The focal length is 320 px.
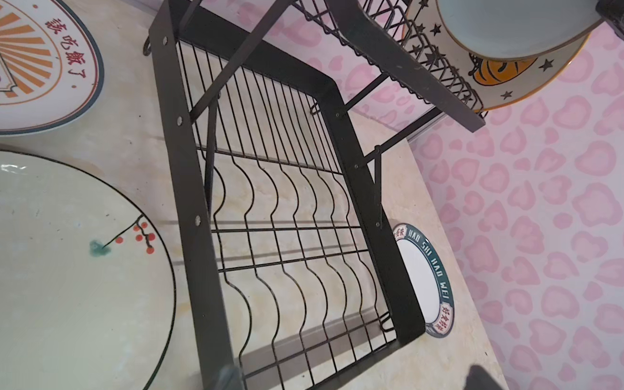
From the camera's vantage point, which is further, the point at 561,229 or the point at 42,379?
the point at 561,229

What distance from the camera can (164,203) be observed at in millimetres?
333

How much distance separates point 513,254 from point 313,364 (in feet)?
2.02

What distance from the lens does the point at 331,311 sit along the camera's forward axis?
40.5 centimetres

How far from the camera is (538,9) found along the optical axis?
10.62 inches

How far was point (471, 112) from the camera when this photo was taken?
323mm

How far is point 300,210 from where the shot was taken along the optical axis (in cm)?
45.0

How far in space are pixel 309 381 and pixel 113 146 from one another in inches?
11.55

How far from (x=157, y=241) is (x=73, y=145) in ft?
0.35

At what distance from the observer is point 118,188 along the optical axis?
0.31m

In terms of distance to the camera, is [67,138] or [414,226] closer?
[67,138]

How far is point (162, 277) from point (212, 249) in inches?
2.22

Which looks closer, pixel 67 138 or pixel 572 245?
pixel 67 138

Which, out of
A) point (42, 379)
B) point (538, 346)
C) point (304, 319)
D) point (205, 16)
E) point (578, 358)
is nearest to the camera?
point (42, 379)

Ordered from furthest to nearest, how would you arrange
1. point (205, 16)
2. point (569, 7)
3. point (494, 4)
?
point (205, 16) > point (494, 4) > point (569, 7)

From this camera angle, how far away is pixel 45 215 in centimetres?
26.1

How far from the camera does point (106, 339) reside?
0.25 meters

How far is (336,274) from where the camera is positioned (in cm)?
44.1

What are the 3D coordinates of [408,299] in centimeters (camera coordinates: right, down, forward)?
(13.8, 13.9, 43.9)

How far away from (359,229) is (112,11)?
41.4cm

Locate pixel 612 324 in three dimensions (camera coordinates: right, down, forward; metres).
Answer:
(0.622, 0.251, 0.583)

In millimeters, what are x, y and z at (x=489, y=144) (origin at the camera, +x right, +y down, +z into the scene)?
(461, -122, 781)
